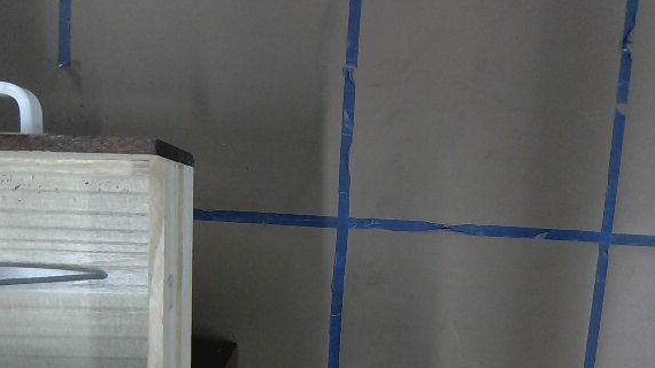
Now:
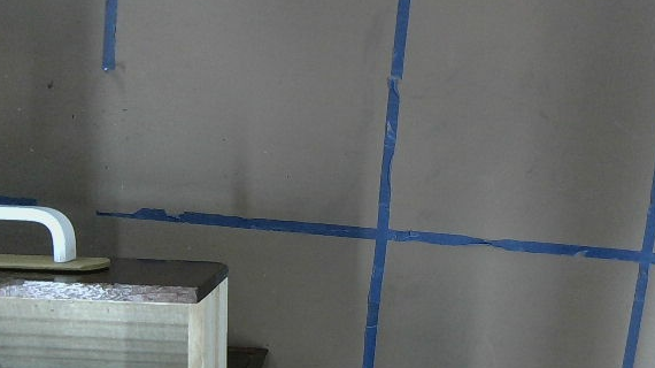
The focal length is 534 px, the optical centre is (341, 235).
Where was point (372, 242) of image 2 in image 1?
[334, 230]
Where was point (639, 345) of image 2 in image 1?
[602, 326]
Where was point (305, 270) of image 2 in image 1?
[267, 261]
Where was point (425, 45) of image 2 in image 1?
[379, 33]
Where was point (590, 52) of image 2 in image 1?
[543, 36]
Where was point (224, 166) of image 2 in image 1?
hidden
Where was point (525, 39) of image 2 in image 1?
[478, 25]
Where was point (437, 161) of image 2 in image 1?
[395, 149]
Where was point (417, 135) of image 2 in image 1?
[374, 123]
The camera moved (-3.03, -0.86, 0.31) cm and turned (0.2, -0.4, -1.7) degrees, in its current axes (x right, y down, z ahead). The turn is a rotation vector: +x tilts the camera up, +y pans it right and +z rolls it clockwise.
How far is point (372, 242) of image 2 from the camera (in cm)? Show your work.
In image 1: (334, 230)
Lens distortion: small
Without the rotation = (334, 230) rotated by (-0.2, 0.4, 1.7) degrees = (338, 232)
Parallax in x = 338 - 372 = -34 px
Pixels from centre = 338 - 341 = -3 px
Depth = (focal length * move right - pixels from centre * move ahead) / parallax = (534 * (-3.03) - (-3) * 0.31) / (-34) = (-1618.02 - (-0.93)) / (-34) = -1617.09 / (-34) = 47.6 cm
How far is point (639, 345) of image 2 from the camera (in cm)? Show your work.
In image 1: (602, 326)
Lens distortion: small
Without the rotation = (602, 326) rotated by (-0.2, 0.4, 1.7) degrees = (604, 336)
Parallax in x = 604 - 639 = -35 px
Pixels from centre = 604 - 341 = 263 px
Depth = (focal length * move right - pixels from centre * move ahead) / parallax = (534 * (-3.03) - 263 * 0.31) / (-35) = (-1618.02 - 81.53) / (-35) = -1699.55 / (-35) = 48.6 cm
